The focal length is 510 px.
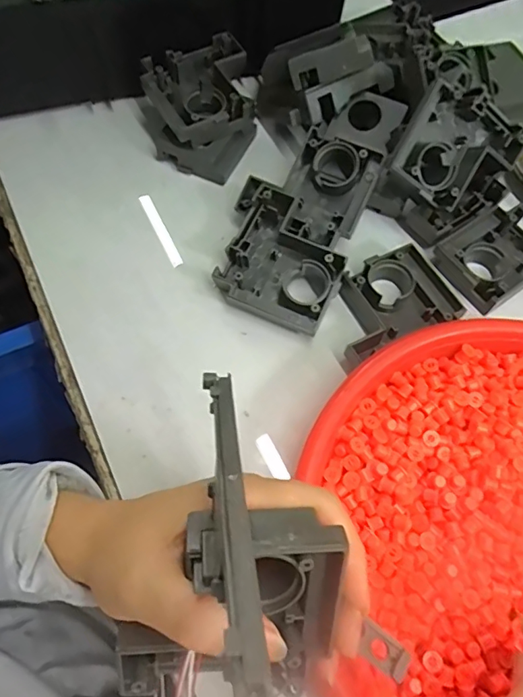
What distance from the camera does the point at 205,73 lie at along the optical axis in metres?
0.395

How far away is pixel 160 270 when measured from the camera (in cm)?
35.3

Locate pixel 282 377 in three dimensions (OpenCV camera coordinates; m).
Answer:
(0.014, 0.019, 0.324)

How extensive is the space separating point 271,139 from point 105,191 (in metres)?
0.142

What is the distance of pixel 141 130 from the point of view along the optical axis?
1.317ft

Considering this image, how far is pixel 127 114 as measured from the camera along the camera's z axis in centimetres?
40.9

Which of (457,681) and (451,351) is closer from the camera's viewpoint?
(457,681)

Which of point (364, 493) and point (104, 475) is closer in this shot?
point (364, 493)

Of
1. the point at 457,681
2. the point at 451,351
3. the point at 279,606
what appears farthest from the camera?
the point at 451,351

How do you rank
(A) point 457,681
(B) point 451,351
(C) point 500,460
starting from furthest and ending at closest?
(B) point 451,351, (C) point 500,460, (A) point 457,681

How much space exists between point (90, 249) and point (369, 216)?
204mm

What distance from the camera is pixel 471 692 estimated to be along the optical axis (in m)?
0.235

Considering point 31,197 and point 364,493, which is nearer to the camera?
point 364,493

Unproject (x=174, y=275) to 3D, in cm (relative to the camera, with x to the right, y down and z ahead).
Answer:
(-6.0, -5.0, 35.0)

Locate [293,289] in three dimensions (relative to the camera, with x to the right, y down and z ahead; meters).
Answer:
(0.022, -0.041, 0.350)

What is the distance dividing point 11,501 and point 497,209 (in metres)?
0.358

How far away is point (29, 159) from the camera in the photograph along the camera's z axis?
15.48 inches

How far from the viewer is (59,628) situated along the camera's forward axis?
353 millimetres

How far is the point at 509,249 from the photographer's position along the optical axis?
1.222 ft

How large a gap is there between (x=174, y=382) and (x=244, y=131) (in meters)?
0.204

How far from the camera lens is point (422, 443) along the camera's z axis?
0.920 ft

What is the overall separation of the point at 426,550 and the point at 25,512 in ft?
0.643
